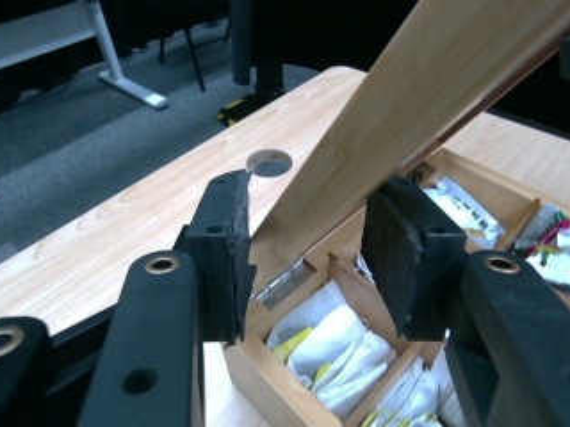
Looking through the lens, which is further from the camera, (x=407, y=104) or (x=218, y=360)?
(x=218, y=360)

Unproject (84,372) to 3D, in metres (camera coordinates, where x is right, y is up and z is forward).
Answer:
(-0.034, -0.027, 0.064)

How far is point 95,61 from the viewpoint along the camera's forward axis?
2076 millimetres

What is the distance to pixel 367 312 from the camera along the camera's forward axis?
0.760 ft

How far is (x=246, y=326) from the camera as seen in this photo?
20.4cm

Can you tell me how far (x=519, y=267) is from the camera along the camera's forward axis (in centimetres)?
7.2

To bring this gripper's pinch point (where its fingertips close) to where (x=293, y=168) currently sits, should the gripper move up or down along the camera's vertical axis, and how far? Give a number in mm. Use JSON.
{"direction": "up", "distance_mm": 51}

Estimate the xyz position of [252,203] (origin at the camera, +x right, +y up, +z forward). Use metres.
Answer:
(-0.032, 0.010, 0.379)

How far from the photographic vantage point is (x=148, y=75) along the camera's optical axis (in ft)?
6.562

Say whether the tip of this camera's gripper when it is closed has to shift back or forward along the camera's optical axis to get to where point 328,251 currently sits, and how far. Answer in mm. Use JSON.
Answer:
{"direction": "forward", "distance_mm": 126}

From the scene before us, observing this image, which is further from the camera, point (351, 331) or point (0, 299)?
point (0, 299)

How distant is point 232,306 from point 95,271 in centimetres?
28.1

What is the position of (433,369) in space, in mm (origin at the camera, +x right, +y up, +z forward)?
(80, -84, 208)

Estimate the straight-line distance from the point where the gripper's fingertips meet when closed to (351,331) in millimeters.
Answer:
142

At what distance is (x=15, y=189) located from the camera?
54.83 inches

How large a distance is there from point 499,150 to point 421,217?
41.3 cm

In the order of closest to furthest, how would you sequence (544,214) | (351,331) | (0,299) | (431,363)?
(431,363)
(351,331)
(544,214)
(0,299)

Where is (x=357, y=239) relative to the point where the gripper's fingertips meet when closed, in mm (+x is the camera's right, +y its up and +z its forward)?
(38, -15, 141)

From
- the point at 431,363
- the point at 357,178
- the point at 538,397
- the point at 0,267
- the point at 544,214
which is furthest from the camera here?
the point at 0,267

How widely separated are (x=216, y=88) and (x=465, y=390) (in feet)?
6.471

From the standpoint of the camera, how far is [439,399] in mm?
208

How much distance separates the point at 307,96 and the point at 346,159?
0.465m

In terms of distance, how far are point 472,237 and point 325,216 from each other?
0.634ft

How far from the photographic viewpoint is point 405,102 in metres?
0.067

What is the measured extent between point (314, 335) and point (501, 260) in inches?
6.61

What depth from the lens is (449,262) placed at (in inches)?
3.12

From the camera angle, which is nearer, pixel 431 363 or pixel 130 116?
pixel 431 363
